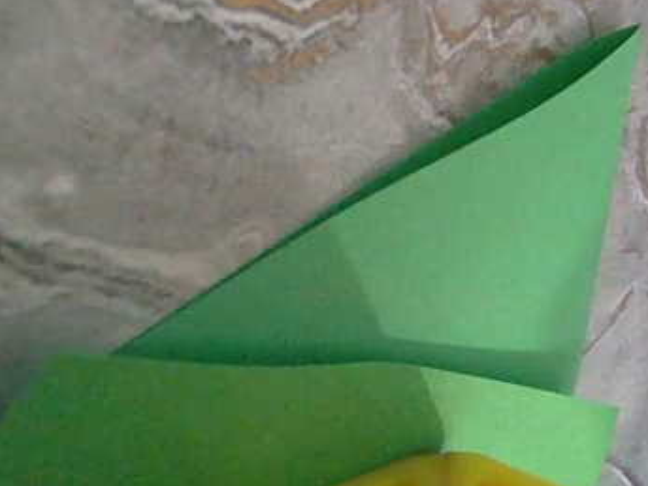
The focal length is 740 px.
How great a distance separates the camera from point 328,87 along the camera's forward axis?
2.30 inches

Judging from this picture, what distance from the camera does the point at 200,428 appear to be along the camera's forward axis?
6.6 centimetres

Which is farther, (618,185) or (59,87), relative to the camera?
(618,185)

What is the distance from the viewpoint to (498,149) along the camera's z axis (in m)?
0.081

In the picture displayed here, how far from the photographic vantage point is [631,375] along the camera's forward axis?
191 mm

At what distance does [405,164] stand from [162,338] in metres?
0.028

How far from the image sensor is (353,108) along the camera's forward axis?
62 millimetres

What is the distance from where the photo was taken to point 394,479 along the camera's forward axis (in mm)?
82

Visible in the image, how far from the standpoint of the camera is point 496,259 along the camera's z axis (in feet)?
0.287

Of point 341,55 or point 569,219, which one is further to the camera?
point 569,219

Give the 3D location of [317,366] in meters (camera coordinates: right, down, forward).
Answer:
(0.000, 0.012, 0.073)

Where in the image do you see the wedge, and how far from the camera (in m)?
(477, 257), 0.085 m

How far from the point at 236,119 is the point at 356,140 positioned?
14 millimetres

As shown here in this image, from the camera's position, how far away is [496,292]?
0.090m

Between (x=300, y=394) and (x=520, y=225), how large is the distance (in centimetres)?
3.5

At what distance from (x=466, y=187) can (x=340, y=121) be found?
0.076ft

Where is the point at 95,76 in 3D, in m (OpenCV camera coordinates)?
(-0.013, -0.010, 0.044)

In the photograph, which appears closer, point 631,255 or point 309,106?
point 309,106
